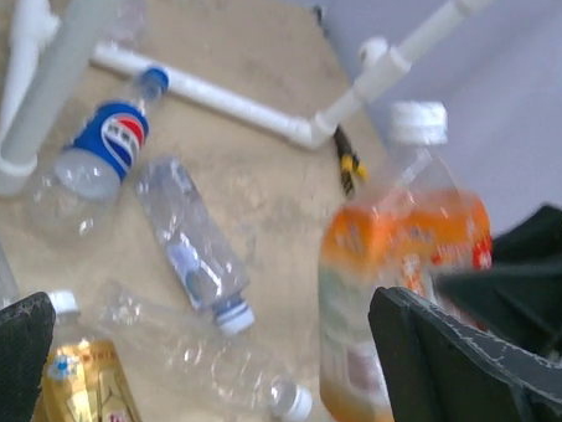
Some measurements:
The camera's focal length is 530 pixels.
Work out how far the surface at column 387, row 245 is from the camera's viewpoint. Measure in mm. Around 291 millimeters.
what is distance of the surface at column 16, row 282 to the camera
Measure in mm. 400 millimeters.
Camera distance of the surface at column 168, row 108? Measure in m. Depth: 0.601 meters.
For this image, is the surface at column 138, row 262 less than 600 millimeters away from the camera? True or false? True.
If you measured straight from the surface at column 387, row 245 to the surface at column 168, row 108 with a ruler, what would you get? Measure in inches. Close to 15.2 inches.
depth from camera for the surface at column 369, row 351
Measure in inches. 11.1 inches or so.
